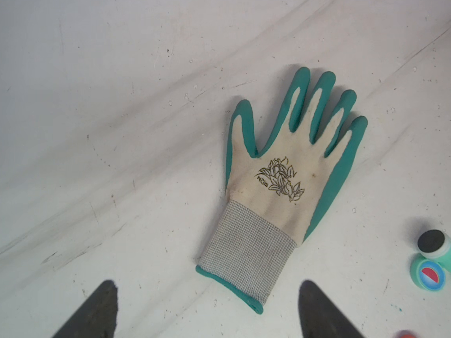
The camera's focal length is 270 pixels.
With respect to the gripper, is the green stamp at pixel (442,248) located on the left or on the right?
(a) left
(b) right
(b) right
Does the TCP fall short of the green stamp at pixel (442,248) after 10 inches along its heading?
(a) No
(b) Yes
(a) No
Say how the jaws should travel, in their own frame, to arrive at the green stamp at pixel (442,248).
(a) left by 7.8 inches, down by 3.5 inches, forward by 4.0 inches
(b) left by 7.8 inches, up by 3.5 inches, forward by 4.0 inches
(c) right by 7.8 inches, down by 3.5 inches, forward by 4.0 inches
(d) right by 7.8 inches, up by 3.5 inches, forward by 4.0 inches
(c) right by 7.8 inches, down by 3.5 inches, forward by 4.0 inches
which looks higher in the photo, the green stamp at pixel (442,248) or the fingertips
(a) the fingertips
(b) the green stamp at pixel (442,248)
(b) the green stamp at pixel (442,248)
